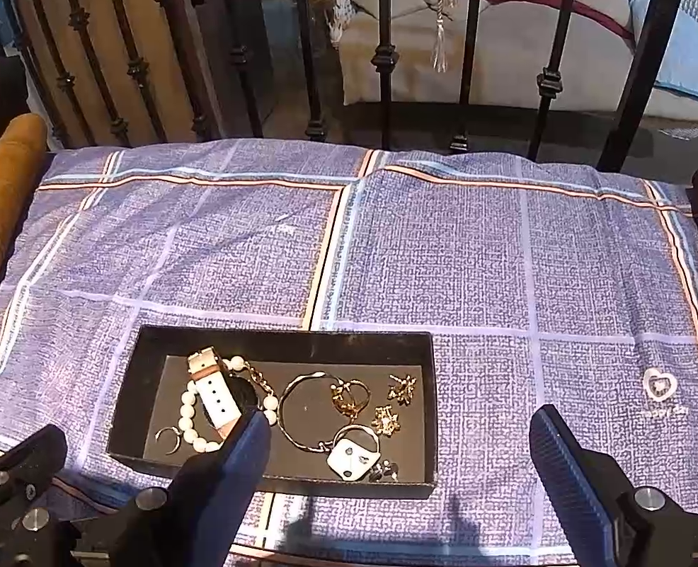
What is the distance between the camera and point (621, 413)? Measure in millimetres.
244
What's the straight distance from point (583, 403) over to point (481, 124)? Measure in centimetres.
93.1
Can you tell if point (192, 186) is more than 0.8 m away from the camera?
No
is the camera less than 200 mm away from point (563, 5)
No
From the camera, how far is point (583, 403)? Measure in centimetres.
25.6
